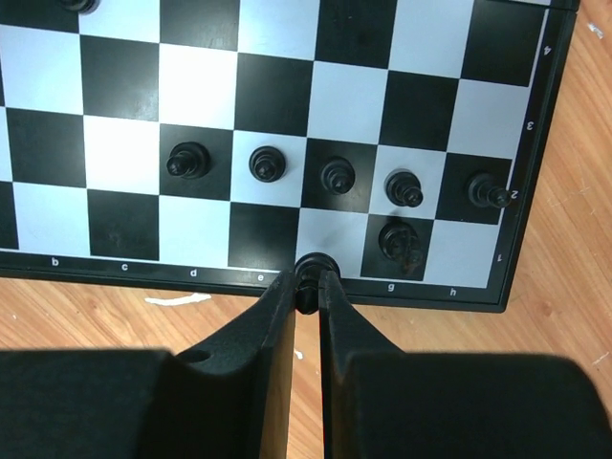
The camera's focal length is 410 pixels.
- Give an estimate of the distance between point (x=332, y=160) and point (x=49, y=50). I need it in inches. Roughly is fine.
- 5 inches
- What distance is point (x=409, y=220) from the camera at in inches? Roughly is fine.
- 7 inches
- Please tell me the depth of point (x=49, y=50) as seen from the camera. I need it in inches. Roughly is fine.
- 7 inches
